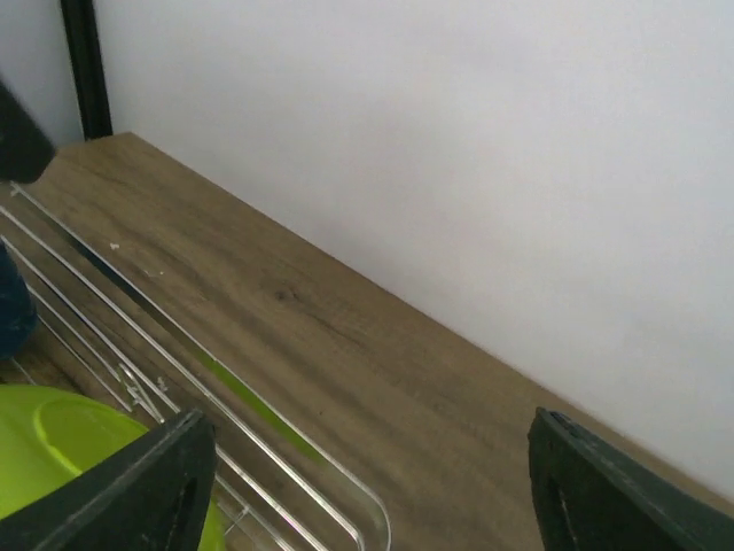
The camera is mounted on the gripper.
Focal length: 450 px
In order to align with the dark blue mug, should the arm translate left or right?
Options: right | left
left
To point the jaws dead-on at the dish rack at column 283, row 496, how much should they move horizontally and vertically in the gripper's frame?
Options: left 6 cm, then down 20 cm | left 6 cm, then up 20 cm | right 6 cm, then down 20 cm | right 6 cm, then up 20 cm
left 6 cm, then down 20 cm
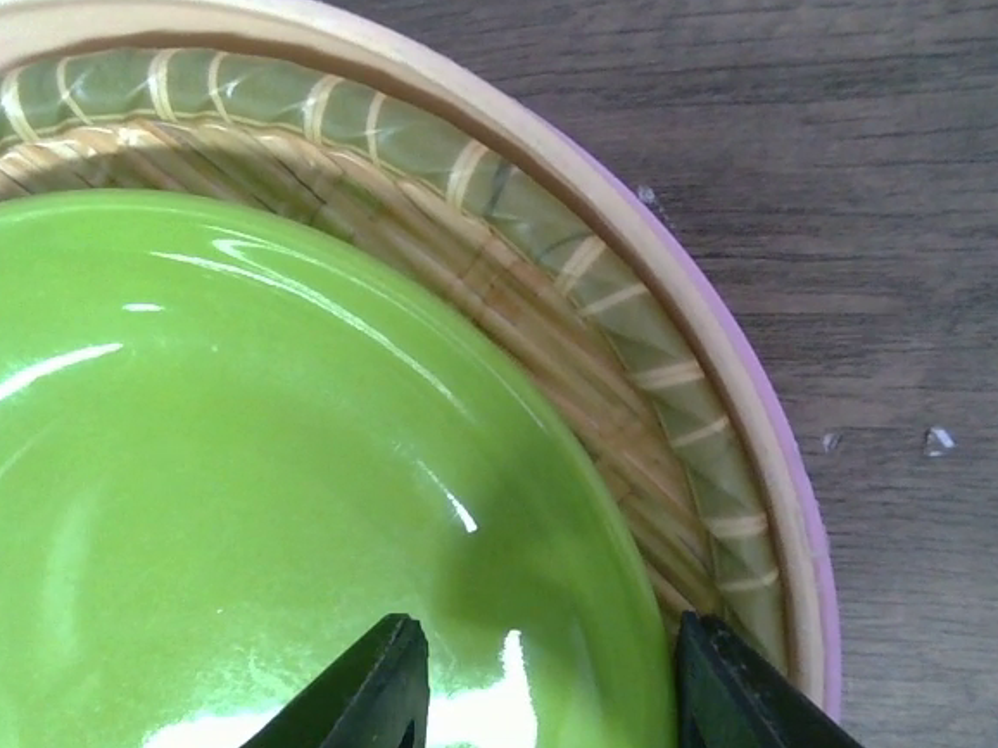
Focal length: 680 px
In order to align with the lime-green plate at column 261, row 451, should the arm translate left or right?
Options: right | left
left
